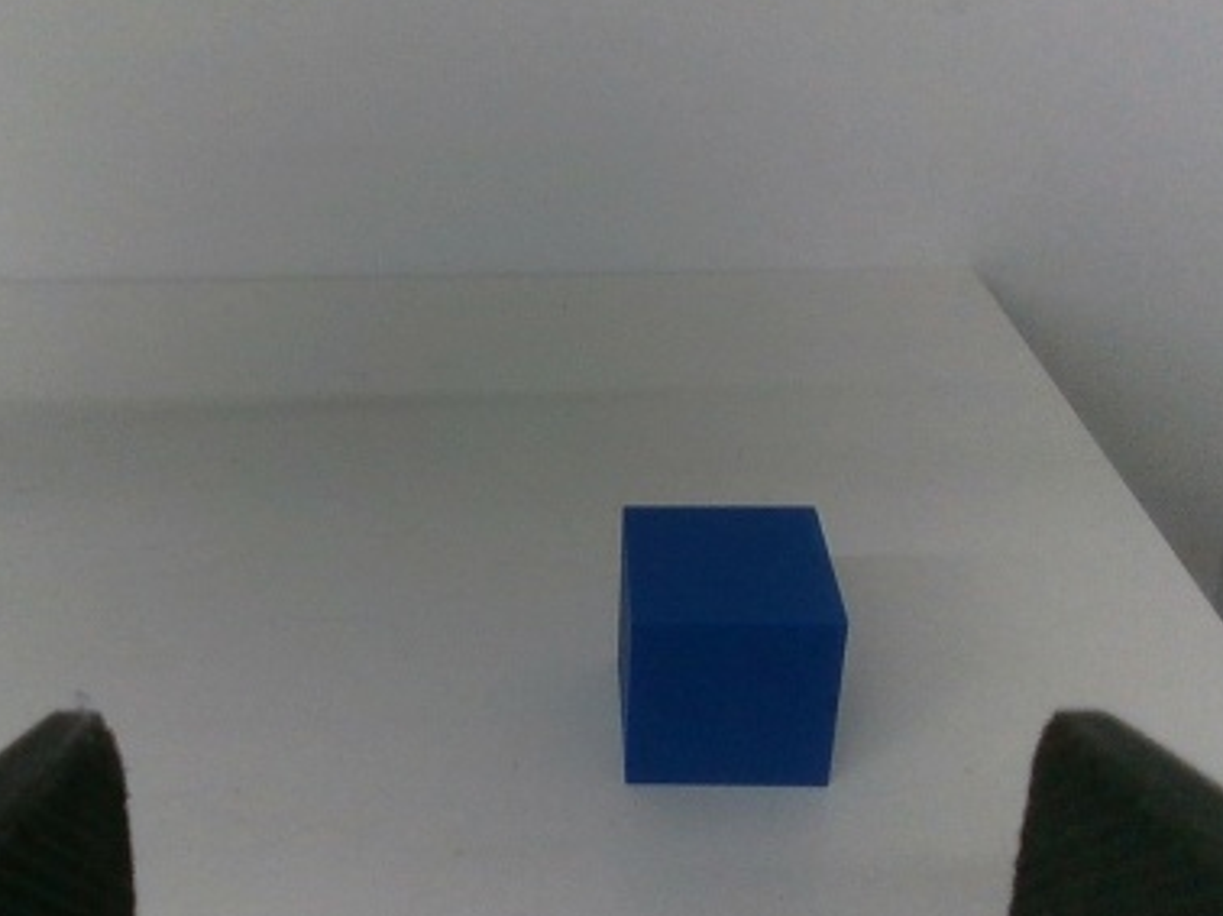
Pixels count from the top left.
- estimated width of the blue cube at column 729, row 645: 5.0 cm
- measured depth of the blue cube at column 729, row 645: 33.3 cm
